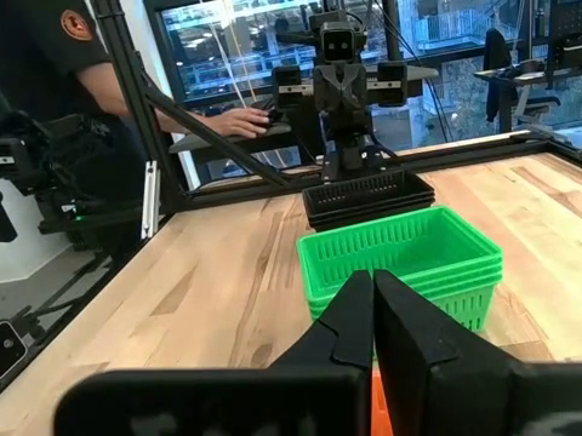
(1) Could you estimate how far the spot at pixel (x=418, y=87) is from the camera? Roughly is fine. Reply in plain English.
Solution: 57 centimetres.
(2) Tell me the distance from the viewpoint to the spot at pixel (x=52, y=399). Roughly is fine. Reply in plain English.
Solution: About 37 centimetres from the camera.
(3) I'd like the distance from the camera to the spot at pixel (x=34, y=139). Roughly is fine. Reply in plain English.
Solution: Roughly 76 centimetres.
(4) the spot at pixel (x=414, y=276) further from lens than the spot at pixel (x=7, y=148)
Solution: no
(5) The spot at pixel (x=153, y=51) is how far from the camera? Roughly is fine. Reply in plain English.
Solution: Estimated at 346 centimetres.
